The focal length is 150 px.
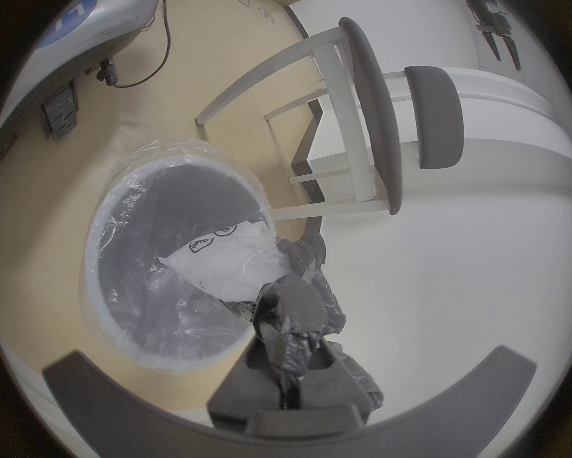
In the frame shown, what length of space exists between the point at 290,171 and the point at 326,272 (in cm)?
54.3

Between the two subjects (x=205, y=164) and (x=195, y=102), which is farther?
(x=195, y=102)

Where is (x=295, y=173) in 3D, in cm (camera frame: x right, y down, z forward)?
(4.8, -31.1, 82.1)

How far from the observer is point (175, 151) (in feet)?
0.412

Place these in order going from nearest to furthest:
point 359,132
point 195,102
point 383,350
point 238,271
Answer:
point 238,271
point 359,132
point 195,102
point 383,350

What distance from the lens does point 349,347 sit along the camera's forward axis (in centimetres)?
46.5

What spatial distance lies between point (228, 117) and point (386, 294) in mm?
872

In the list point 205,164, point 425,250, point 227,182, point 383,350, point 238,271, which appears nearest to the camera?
point 238,271

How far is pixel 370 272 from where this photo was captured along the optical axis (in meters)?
0.583

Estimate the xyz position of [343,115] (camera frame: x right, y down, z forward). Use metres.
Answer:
(0.102, -0.203, 0.226)

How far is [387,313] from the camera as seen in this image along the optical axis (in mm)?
470

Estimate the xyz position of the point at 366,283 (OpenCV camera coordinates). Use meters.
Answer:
(0.328, 0.219, 0.569)

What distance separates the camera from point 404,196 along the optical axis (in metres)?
0.681

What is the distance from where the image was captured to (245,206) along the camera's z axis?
229mm

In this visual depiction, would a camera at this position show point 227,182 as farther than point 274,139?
No

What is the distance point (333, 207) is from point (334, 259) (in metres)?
0.419

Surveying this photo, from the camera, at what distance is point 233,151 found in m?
0.471

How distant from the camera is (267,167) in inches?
24.68

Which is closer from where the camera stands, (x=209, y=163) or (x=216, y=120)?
(x=209, y=163)

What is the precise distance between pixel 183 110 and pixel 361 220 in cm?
84.0

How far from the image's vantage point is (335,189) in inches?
33.30

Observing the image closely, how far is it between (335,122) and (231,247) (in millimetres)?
1132

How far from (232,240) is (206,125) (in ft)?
1.447
